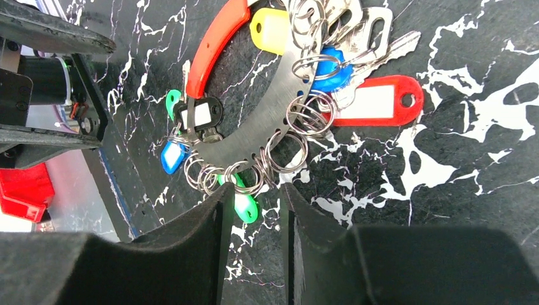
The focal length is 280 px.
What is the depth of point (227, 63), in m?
0.186
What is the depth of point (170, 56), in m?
0.227
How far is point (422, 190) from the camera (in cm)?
12.1
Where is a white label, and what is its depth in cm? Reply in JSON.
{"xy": [373, 104], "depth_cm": 12.6}
